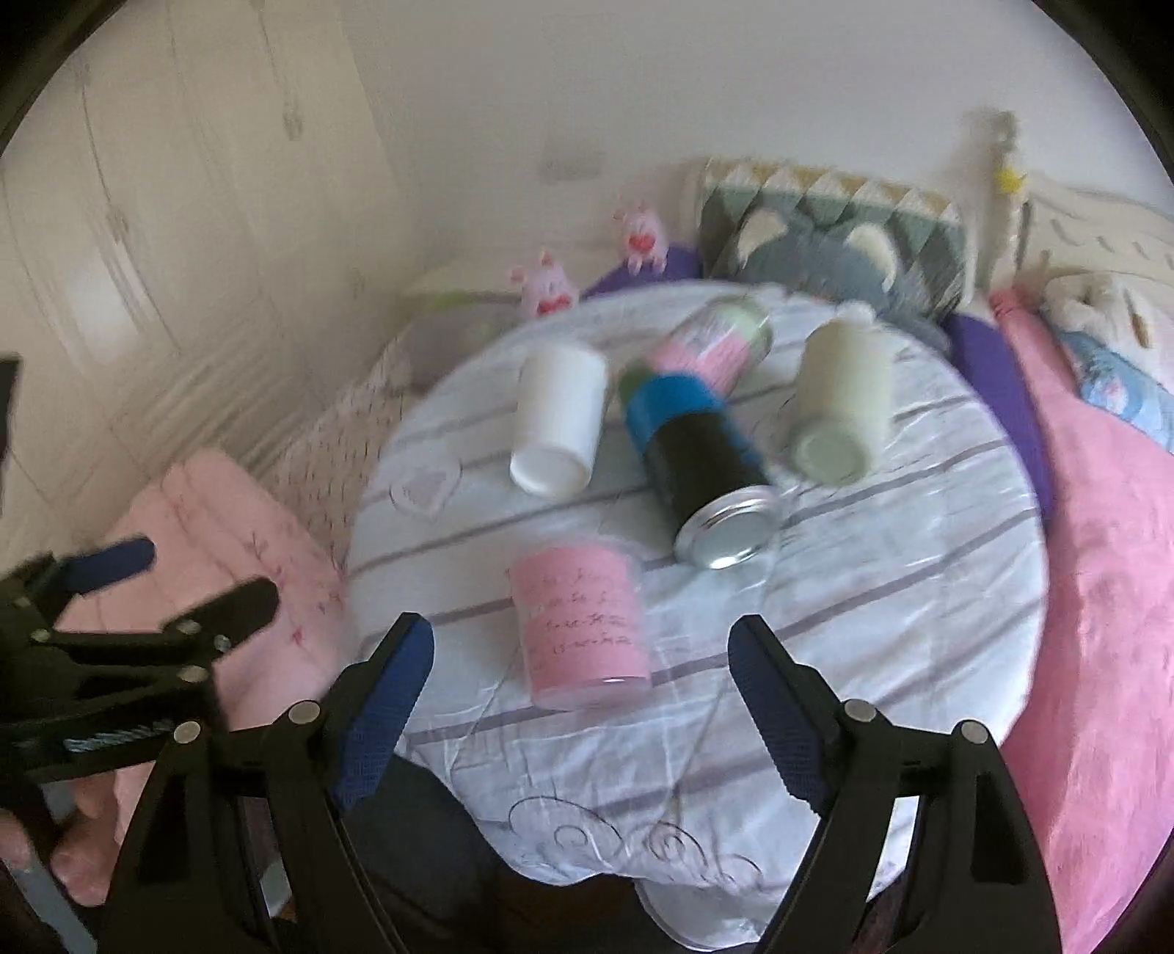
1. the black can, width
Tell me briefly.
The estimated width of the black can is 6 centimeters.
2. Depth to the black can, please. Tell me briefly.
From where the picture was taken, the black can is about 22 centimeters away.
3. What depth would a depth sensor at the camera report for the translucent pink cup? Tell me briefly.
The distance from the camera to the translucent pink cup is 19 centimeters.
